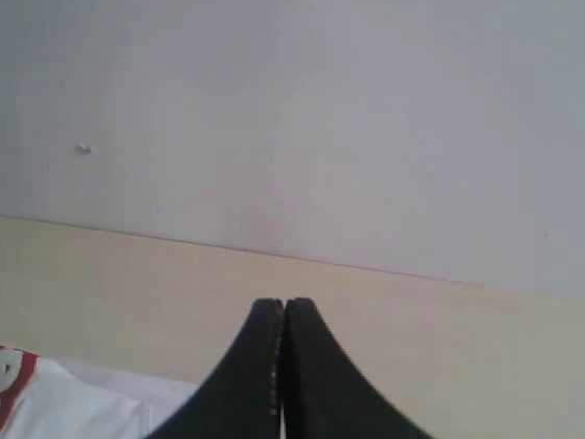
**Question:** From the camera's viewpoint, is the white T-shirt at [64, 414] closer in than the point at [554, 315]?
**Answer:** Yes

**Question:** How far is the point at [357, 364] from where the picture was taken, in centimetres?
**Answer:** Approximately 50 centimetres

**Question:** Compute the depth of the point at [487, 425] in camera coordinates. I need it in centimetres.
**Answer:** Approximately 45 centimetres

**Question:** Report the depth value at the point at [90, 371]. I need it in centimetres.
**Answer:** Approximately 50 centimetres

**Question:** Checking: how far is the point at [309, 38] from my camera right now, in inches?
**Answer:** Approximately 19 inches

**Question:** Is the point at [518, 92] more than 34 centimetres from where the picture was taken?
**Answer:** Yes

